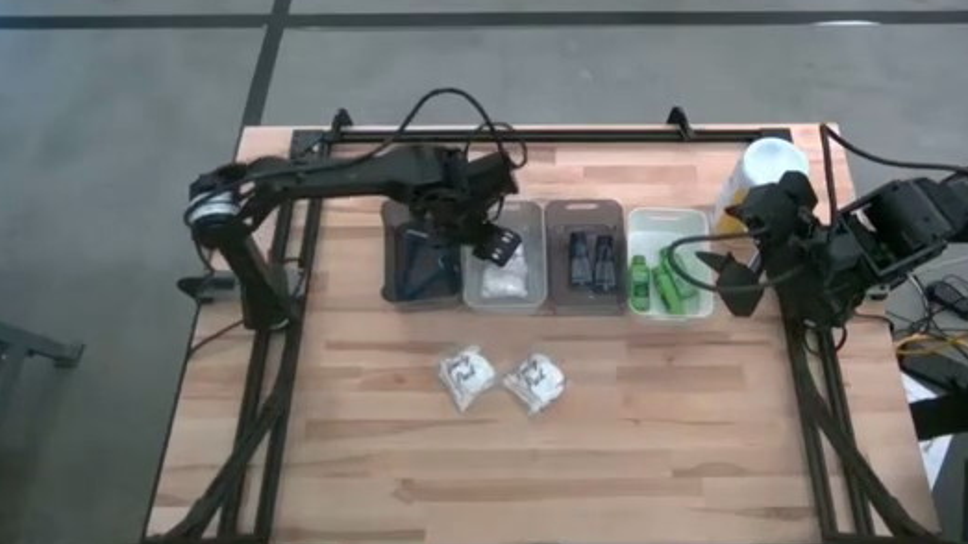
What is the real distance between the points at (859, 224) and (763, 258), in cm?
12.8
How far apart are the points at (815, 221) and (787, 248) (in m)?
0.100
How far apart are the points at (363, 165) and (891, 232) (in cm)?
58.0
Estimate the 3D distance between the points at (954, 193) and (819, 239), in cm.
15.0
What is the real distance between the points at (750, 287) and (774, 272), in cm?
8.4
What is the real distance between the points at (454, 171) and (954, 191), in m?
0.565
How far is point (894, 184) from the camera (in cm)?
57.0
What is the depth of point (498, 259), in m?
0.862
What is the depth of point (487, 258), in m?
0.872
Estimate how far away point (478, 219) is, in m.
0.894
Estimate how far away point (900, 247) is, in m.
0.557
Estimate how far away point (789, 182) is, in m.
0.707
